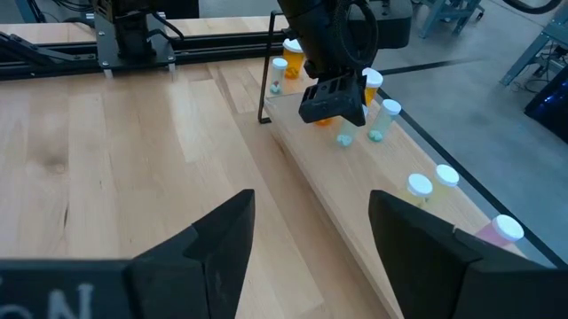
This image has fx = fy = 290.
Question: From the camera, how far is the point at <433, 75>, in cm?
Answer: 258.1 centimetres

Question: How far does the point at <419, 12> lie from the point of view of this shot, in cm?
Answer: 354.6 centimetres

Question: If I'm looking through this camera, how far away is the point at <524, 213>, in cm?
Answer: 163.3 centimetres

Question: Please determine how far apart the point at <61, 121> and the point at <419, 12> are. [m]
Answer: 4.102 metres

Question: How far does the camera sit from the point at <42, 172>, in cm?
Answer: 36.0 centimetres

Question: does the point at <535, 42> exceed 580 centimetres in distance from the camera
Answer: no

